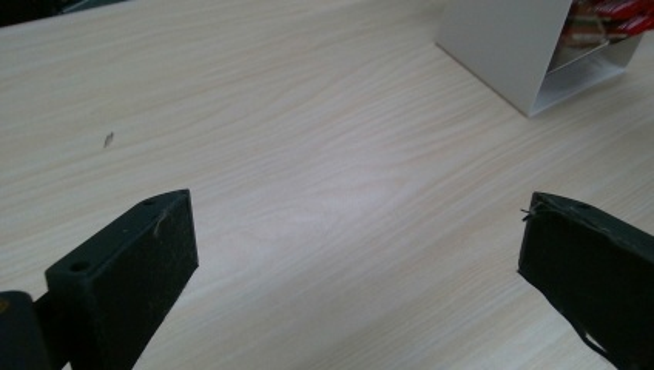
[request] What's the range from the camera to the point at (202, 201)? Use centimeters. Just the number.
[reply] 23.6
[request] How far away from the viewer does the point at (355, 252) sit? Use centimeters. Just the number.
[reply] 21.6
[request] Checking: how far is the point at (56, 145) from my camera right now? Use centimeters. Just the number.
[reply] 26.5
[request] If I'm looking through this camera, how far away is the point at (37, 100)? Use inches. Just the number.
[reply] 11.6
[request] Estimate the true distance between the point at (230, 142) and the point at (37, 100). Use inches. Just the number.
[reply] 7.3
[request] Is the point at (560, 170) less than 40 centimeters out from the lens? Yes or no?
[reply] Yes.
